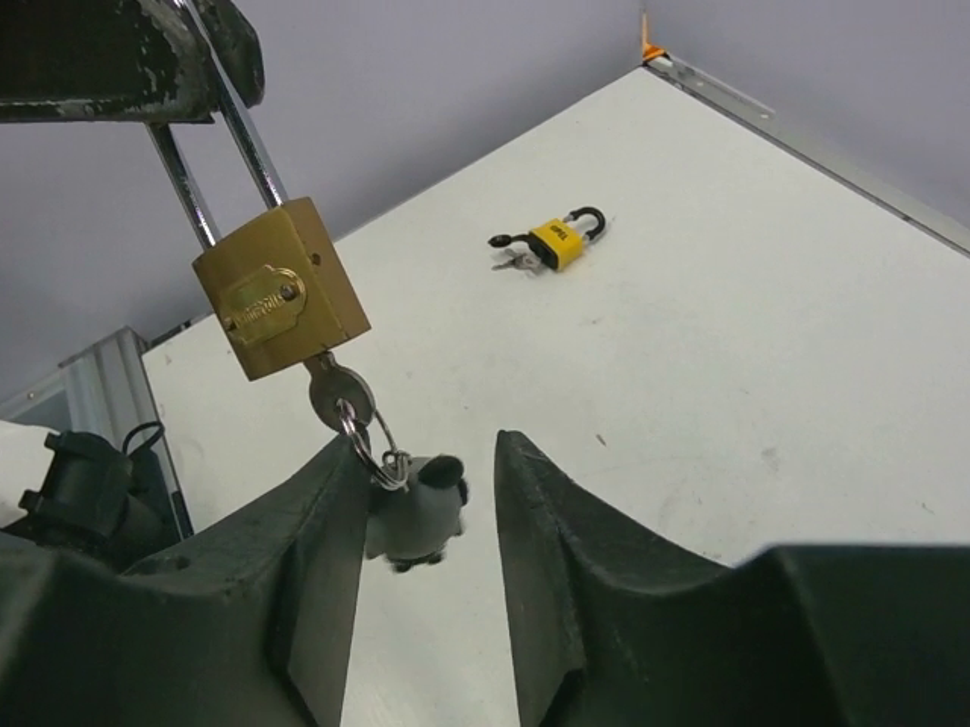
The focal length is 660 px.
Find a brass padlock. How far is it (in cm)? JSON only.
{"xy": [272, 273], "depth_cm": 11.5}
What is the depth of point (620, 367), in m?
0.584
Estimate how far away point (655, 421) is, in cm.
54.6
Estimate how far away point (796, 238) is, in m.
0.618
